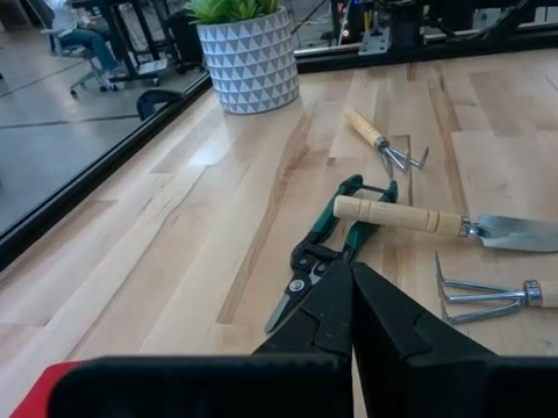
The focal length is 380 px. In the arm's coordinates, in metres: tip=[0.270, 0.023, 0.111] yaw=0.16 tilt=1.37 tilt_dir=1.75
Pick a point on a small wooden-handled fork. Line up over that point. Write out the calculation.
Small wooden-handled fork: at (386, 142)
Spot straight below the gripper: below the picture
Offset right in the picture ≈ 0.054 m
Offset up in the picture ≈ 0.299 m
Picture right, in the arm's axes = (cos(yaw), sin(yaw)) = (cos(0.16), sin(0.16)) = (0.987, 0.159)
Picture up, in the arm's axes = (-sin(yaw), cos(yaw)) = (-0.159, 0.987)
Move = offset right × picture right + offset up × picture up = 0.054 × (0.987, 0.159) + 0.299 × (-0.159, 0.987) = (0.006, 0.304) m
New position = tip + move = (0.270, 0.023) + (0.006, 0.304) = (0.276, 0.327) m
Length of the move = √(0.006² + 0.304²) = 0.304 m
Lined up already (within 0.02 m)? 0.304 ≥ 0.02, so no
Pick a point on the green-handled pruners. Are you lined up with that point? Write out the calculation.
Green-handled pruners: at (322, 251)
Spot straight below the gripper: below the picture
Offset right in the picture ≈ -0.018 m
Offset up in the picture ≈ 0.140 m
Picture right, in the arm's axes = (cos(yaw), sin(yaw)) = (cos(0.16), sin(0.16)) = (0.987, 0.159)
Picture up, in the arm's axes = (-sin(yaw), cos(yaw)) = (-0.159, 0.987)
Move = offset right × picture right + offset up × picture up = -0.018 × (0.987, 0.159) + 0.140 × (-0.159, 0.987) = (-0.040, 0.135) m
New position = tip + move = (0.270, 0.023) + (-0.040, 0.135) = (0.230, 0.158) m
Length of the move = √((-0.040)² + 0.135²) = 0.141 m
Lined up (within 0.02 m)? 0.141 ≥ 0.02, so no
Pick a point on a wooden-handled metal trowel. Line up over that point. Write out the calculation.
Wooden-handled metal trowel: at (470, 223)
Spot straight below the gripper: below the picture
Offset right in the picture ≈ 0.090 m
Offset up in the picture ≈ 0.143 m
Picture right, in the arm's axes = (cos(yaw), sin(yaw)) = (cos(0.16), sin(0.16)) = (0.987, 0.159)
Picture up, in the arm's axes = (-sin(yaw), cos(yaw)) = (-0.159, 0.987)
Move = offset right × picture right + offset up × picture up = 0.090 × (0.987, 0.159) + 0.143 × (-0.159, 0.987) = (0.066, 0.155) m
New position = tip + move = (0.270, 0.023) + (0.066, 0.155) = (0.336, 0.178) m
Length of the move = √(0.066² + 0.155²) = 0.168 m
Lined up already (within 0.02 m)? 0.168 ≥ 0.02, so no
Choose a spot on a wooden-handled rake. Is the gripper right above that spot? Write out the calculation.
Wooden-handled rake: at (545, 294)
Spot straight below the gripper: below the picture
Offset right in the picture ≈ 0.110 m
Offset up in the picture ≈ 0.075 m
Picture right, in the arm's axes = (cos(yaw), sin(yaw)) = (cos(0.16), sin(0.16)) = (0.987, 0.159)
Picture up, in the arm's axes = (-sin(yaw), cos(yaw)) = (-0.159, 0.987)
Move = offset right × picture right + offset up × picture up = 0.110 × (0.987, 0.159) + 0.075 × (-0.159, 0.987) = (0.097, 0.092) m
New position = tip + move = (0.270, 0.023) + (0.097, 0.092) = (0.367, 0.115) m
Length of the move = √(0.097² + 0.092²) = 0.134 m
Lined up (within 0.02 m)? 0.134 ≥ 0.02, so no
